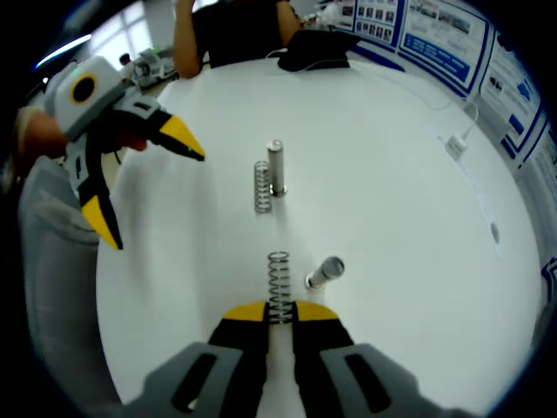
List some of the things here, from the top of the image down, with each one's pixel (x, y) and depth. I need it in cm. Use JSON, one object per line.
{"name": "silver metal pin", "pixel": [275, 148], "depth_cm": 12.3}
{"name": "silver metal pin", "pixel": [332, 267], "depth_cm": 8.4}

